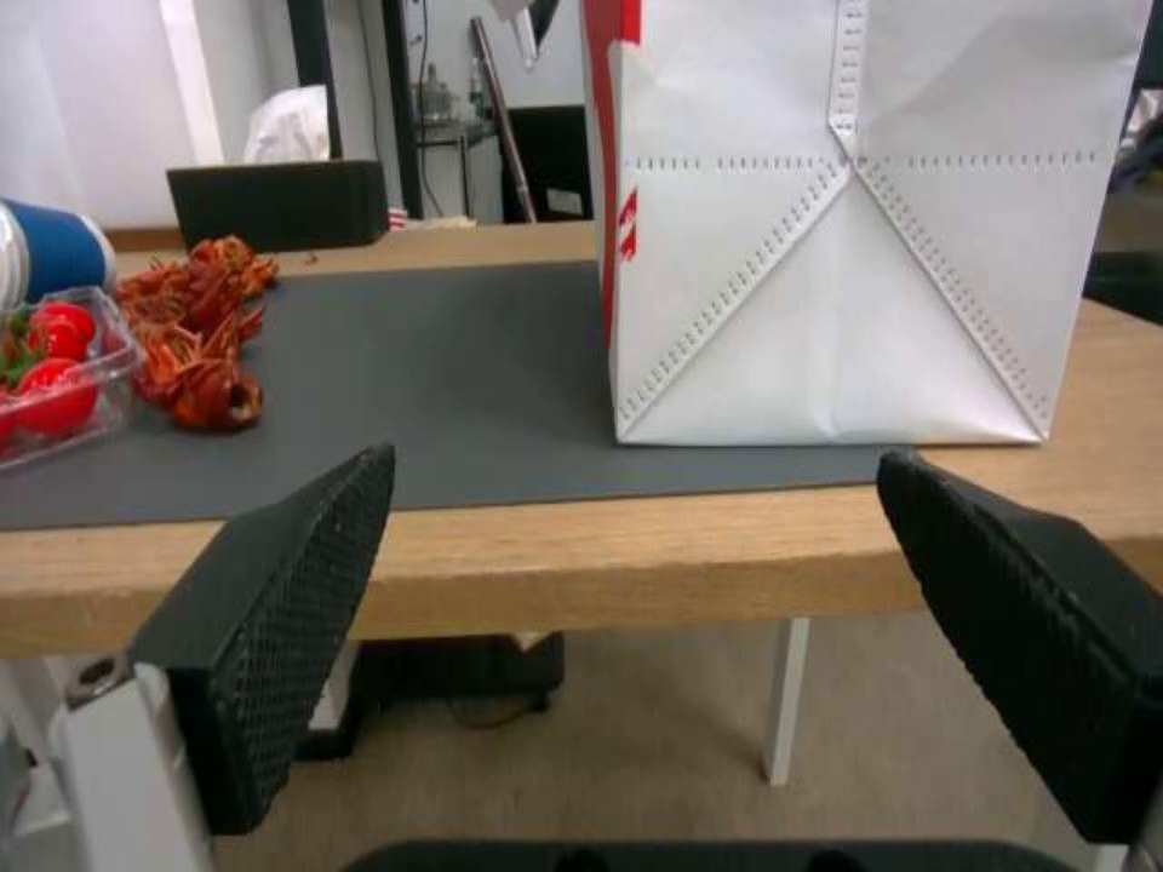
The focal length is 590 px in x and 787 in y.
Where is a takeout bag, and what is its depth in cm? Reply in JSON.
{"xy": [848, 230], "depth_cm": 25.1}
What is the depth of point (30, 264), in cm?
48.9
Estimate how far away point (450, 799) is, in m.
1.153
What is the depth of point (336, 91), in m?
0.984
